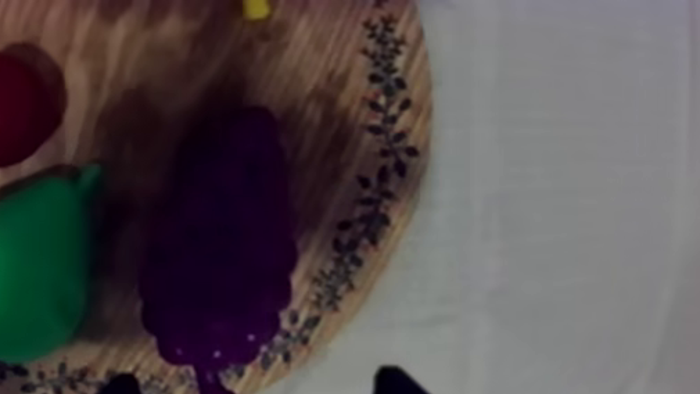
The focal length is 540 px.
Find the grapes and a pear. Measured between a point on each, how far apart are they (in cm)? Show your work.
Grapes: at (219, 257), depth: about 20.5 cm
Pear: at (18, 268), depth: about 18.1 cm
Difference across the image: about 7.3 cm
Depth difference = 20.5 - 18.1 = 2.4 cm
Total distance = sqrt(difference across the image^2 + depth difference^2) = sqrt(7.3^2 + 2.4^2) = 7.7 cm
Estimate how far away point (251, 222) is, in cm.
20.9
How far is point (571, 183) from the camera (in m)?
0.280
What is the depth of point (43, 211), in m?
0.196
